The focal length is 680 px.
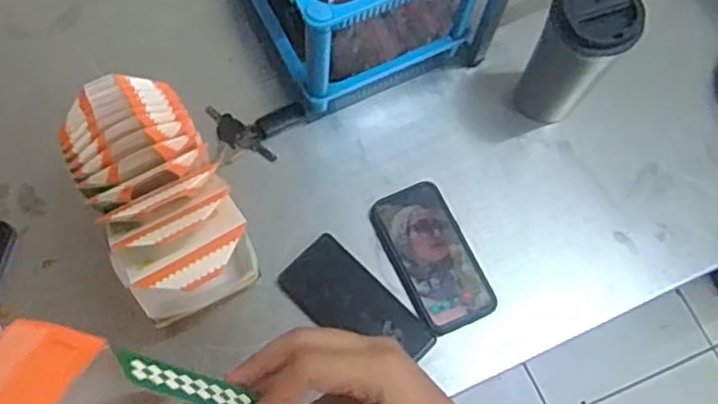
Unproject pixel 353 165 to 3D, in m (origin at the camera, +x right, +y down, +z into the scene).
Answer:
(-0.009, -0.039, 0.768)

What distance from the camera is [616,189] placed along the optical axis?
784 millimetres

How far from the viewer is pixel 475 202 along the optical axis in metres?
0.759

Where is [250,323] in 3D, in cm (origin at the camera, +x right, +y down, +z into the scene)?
(-11.7, 13.0, 70.6)

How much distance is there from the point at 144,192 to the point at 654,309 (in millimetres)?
1266

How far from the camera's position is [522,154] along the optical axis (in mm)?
792

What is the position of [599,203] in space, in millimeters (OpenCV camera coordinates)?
(261, 5, 776)

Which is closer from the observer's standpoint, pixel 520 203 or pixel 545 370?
pixel 520 203

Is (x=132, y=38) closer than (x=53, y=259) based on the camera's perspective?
No

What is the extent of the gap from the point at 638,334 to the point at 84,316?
117.5cm

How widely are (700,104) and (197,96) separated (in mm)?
572

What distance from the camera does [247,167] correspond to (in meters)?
0.764

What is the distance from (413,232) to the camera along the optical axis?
73.4 cm

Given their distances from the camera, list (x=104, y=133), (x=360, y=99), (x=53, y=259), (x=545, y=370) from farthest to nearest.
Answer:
(x=545, y=370), (x=360, y=99), (x=53, y=259), (x=104, y=133)

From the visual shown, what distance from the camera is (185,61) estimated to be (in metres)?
0.811

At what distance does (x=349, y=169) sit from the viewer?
2.516 ft

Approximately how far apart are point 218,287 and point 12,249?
25.5cm

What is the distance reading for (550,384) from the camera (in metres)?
1.428

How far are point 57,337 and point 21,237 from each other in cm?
44.3

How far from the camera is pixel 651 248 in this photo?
749 mm

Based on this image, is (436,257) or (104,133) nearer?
(104,133)

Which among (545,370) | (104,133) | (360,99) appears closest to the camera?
(104,133)

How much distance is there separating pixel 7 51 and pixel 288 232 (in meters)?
0.408
